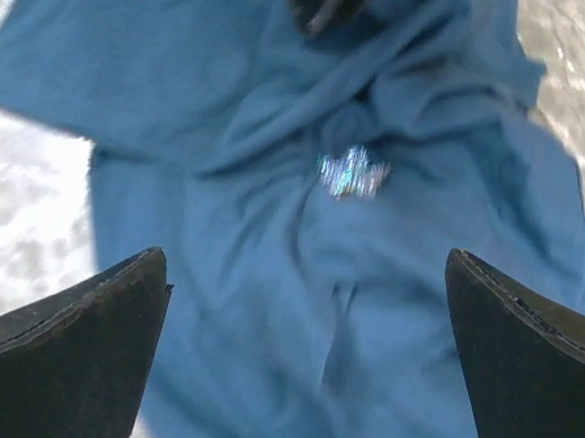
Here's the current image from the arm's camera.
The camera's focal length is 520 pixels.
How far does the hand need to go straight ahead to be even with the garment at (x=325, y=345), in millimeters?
6 mm
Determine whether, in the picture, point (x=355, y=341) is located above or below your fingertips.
below
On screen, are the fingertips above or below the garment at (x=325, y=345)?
above
